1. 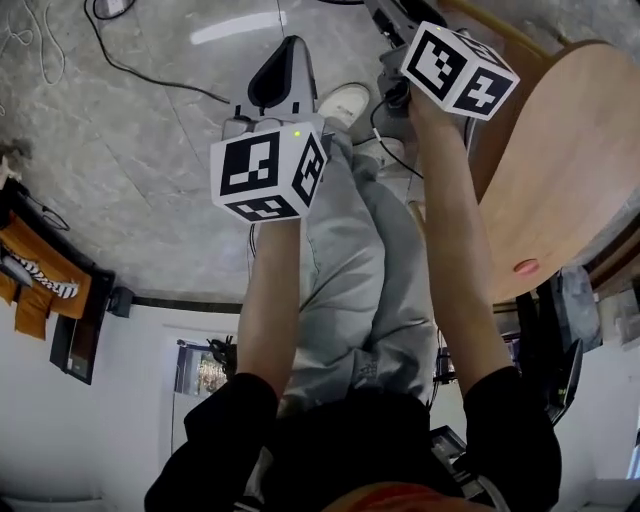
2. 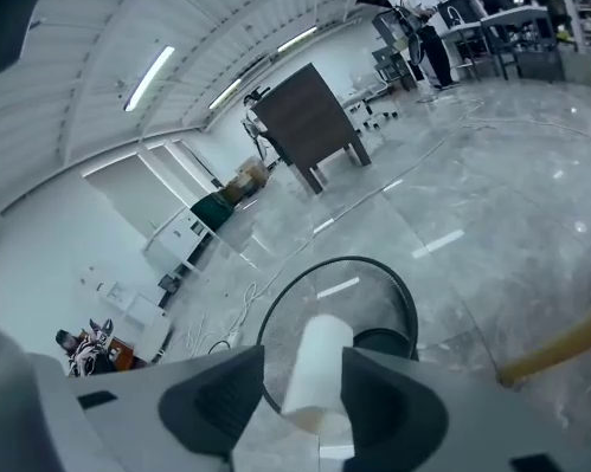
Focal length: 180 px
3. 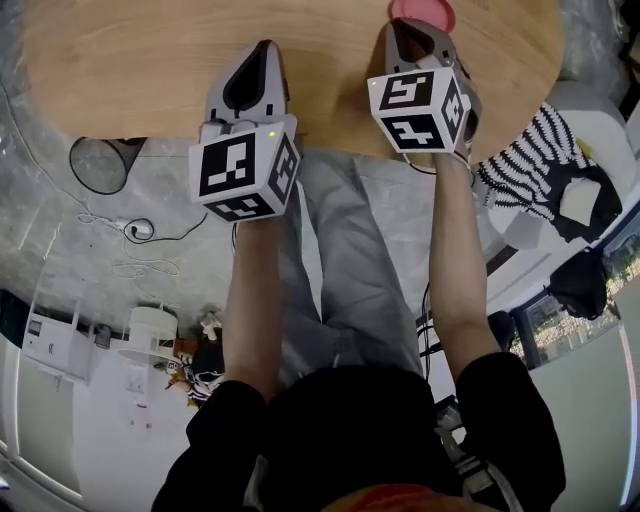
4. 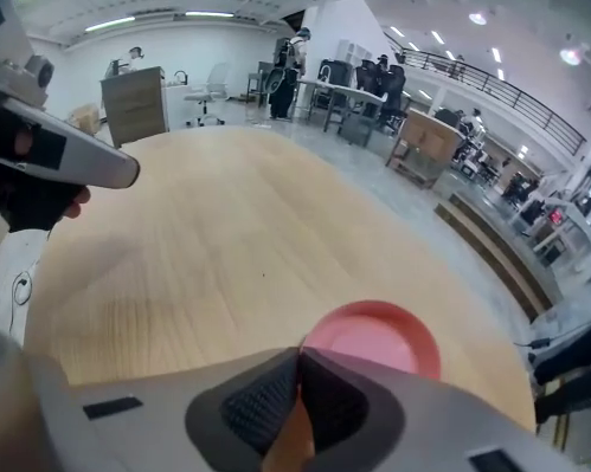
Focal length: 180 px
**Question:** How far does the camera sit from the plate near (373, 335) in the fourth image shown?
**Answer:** 0.3 ft

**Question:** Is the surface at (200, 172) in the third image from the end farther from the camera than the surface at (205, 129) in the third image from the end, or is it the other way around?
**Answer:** the surface at (205, 129) in the third image from the end

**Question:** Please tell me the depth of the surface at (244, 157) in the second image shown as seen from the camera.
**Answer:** 19.2 ft

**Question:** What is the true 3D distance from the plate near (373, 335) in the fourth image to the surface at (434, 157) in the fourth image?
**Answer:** 7.3 ft

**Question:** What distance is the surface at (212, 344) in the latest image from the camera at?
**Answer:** 0.3 ft

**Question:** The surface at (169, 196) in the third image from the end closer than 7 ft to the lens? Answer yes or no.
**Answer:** no

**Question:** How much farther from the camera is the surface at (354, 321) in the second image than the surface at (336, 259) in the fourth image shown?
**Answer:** 0.6 ft

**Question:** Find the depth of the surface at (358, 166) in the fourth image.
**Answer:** 6.1 ft

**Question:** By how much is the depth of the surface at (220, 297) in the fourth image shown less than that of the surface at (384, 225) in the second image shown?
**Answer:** 1.7 ft

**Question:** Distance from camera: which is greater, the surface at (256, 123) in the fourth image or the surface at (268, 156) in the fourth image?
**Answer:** the surface at (256, 123) in the fourth image

